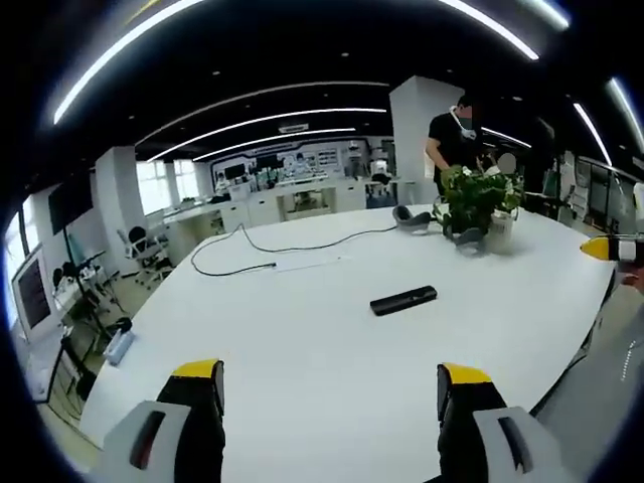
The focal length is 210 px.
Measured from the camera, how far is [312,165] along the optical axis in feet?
13.11

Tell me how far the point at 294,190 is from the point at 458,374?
2700mm

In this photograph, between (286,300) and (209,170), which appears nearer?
(286,300)

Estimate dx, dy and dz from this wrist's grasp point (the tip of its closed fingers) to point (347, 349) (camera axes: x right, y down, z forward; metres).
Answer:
(0.027, 0.101, 0.206)

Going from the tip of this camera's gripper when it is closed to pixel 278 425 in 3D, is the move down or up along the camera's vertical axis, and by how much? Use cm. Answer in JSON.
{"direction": "down", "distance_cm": 16.9}

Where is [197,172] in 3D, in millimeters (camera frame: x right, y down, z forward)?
(-3402, -2157, 4252)

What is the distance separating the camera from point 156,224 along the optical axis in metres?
2.02

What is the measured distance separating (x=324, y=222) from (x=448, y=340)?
0.82 meters

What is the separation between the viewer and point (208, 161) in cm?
439.0

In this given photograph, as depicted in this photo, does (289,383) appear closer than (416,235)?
Yes

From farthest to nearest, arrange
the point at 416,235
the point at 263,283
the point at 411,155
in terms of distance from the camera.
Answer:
the point at 411,155
the point at 416,235
the point at 263,283

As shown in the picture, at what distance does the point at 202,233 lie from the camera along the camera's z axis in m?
2.78

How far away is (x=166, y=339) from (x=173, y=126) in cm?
427.7

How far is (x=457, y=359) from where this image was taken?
26.9 centimetres

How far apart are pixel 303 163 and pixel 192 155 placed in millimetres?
2926

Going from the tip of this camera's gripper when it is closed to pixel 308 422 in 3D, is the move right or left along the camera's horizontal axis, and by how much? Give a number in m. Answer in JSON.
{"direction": "left", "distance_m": 0.029}

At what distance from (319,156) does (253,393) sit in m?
4.52

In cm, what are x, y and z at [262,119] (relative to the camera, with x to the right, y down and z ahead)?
(-143.5, -281.5, 346.9)

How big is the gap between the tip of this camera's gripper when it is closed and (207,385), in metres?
0.08

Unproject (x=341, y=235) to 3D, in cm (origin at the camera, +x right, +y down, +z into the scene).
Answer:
(3.3, -8.7, 83.0)

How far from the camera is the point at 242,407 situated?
233 mm

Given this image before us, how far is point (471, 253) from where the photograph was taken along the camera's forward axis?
58.2 cm

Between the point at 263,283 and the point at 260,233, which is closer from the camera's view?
the point at 263,283

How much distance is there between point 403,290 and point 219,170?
544.6 centimetres

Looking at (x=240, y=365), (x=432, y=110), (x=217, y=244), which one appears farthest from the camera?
(x=432, y=110)

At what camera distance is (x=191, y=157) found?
3984 mm

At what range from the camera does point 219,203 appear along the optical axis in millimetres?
2473
